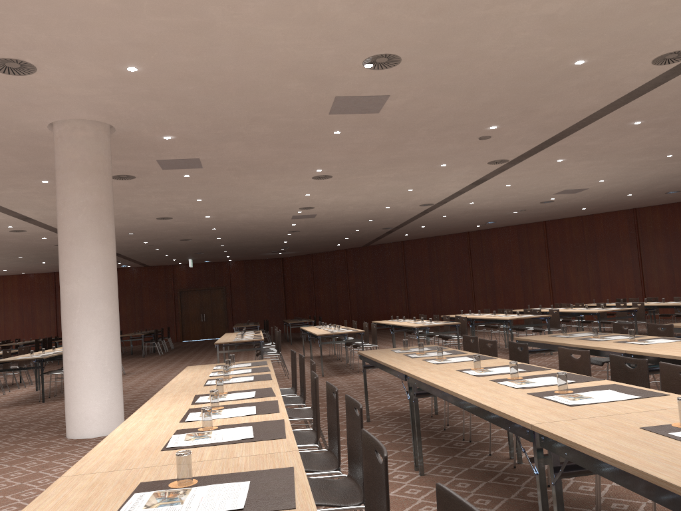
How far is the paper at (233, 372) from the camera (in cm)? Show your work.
Edges: (209, 374), (251, 370)
True size ~ 41.5 cm
Size in the image = sqrt((251 - 209)**2 + (374 - 370)**2) = 42 px
Focal length ~ 590 px
Distance from the camera = focal length * true size / size in the image = 590 * 41.5 / 42 = 583.0 cm
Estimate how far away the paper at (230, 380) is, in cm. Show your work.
Edges: (206, 383), (253, 378)
True size ~ 41.7 cm
Size in the image = sqrt((253 - 206)**2 + (383 - 378)**2) = 47 px
Distance from the camera = focal length * true size / size in the image = 590 * 41.7 / 47 = 523.5 cm
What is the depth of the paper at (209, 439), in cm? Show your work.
Edges: (168, 442), (253, 431)
True size ~ 41.7 cm
Size in the image = sqrt((253 - 168)**2 + (442 - 431)**2) = 86 px
Distance from the camera = focal length * true size / size in the image = 590 * 41.7 / 86 = 286.1 cm
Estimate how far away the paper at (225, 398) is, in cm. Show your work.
Edges: (196, 399), (255, 394)
True size ~ 41.5 cm
Size in the image = sqrt((255 - 196)**2 + (399 - 394)**2) = 59 px
Distance from the camera = focal length * true size / size in the image = 590 * 41.5 / 59 = 415.0 cm
